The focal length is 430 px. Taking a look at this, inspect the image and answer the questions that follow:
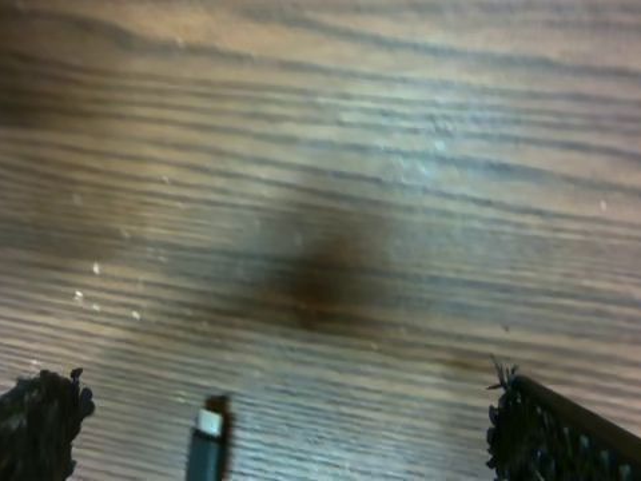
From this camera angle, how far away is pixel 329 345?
13.0cm

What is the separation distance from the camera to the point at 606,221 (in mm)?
125

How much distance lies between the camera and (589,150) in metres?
0.12

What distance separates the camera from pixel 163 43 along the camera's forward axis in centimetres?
13.1

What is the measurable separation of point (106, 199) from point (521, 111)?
0.417ft

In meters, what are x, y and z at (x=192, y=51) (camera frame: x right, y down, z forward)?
(-0.039, -0.058, 0.131)

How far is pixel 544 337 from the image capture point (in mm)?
127

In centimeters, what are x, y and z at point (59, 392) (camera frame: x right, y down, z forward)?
(-5.3, 3.1, 8.4)

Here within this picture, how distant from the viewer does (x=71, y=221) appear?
134mm

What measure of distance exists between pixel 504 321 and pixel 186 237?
0.318 feet

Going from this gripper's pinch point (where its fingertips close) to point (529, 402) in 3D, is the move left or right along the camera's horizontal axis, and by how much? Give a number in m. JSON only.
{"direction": "right", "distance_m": 0.047}

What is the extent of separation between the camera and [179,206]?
13.2 cm

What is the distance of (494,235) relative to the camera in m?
0.13

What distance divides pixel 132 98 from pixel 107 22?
0.085 ft

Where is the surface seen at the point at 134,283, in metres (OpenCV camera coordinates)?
(-0.059, 0.014, 0.133)

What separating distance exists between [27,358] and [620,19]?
0.20 m

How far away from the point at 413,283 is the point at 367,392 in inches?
1.37

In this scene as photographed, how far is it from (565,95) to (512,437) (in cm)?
9.2

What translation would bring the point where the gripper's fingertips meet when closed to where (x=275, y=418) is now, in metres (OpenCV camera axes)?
(-0.008, 0.020, 0.037)

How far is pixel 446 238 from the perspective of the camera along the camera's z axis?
128 mm

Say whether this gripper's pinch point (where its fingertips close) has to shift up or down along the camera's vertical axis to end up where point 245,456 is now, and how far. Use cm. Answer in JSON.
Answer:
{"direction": "down", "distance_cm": 3.2}

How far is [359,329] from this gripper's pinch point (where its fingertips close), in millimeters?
40
